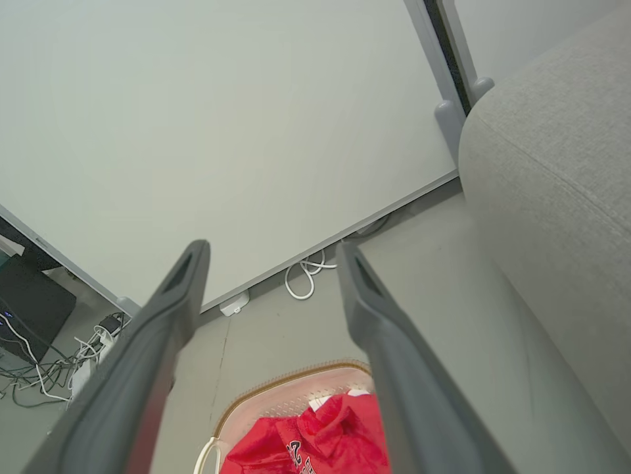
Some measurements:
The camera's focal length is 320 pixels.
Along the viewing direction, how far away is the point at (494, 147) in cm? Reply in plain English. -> 37.1cm from the camera.
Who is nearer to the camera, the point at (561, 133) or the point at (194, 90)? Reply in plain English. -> The closer one is the point at (561, 133).
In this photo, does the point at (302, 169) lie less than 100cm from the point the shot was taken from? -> yep
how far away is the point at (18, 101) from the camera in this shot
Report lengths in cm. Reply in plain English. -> The camera is 56.4cm from the point at (18, 101).
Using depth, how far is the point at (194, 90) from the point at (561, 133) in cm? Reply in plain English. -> About 58.2cm, straight-line.
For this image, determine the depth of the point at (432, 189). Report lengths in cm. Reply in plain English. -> Its depth is about 88.8cm.
